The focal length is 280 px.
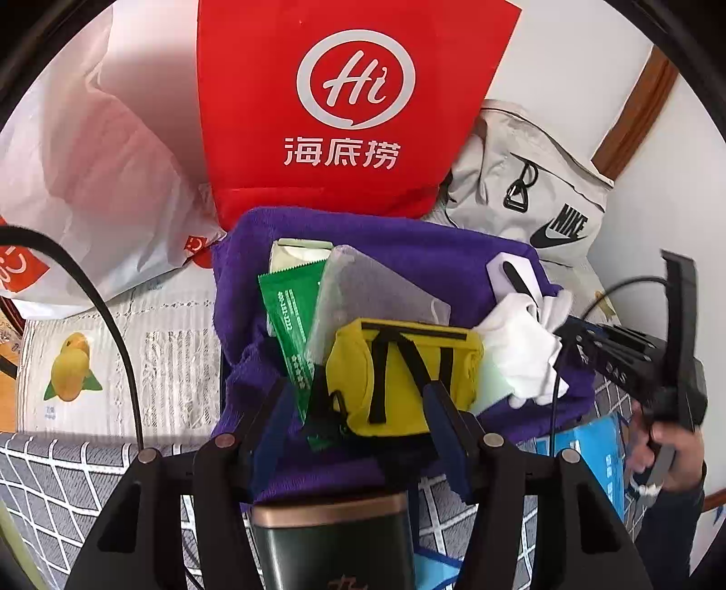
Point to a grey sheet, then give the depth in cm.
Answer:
(367, 294), 18.7 cm

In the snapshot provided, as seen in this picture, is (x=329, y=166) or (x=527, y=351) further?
(x=329, y=166)

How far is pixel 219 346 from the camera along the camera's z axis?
194 millimetres

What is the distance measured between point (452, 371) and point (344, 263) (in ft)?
0.342

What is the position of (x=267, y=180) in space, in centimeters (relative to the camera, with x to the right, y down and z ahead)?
(-7.8, -11.4, 20.8)

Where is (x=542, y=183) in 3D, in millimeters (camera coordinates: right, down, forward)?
(217, -155, 248)

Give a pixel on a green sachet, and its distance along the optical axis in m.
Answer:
(291,326), 0.182 m

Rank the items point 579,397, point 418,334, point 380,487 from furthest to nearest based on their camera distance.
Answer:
point 579,397 → point 418,334 → point 380,487

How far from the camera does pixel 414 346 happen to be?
0.174 m

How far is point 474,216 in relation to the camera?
0.293 meters

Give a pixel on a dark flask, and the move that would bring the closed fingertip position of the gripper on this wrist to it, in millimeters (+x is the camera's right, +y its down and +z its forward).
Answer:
[335, 544], offset (-11, 73, -33)

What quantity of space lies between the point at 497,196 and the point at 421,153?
114 mm

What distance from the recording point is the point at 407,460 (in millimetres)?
148

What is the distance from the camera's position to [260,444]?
75 mm

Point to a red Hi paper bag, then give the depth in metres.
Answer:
(354, 100), 0.157 metres

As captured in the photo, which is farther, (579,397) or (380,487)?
(579,397)

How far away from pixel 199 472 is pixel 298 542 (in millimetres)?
74

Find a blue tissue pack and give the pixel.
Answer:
(598, 454)

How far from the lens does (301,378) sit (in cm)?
17.8

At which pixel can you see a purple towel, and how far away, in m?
(409, 245), 0.266 m

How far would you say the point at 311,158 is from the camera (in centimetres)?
19.8

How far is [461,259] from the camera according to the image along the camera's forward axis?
281 mm

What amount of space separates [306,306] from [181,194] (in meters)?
0.152
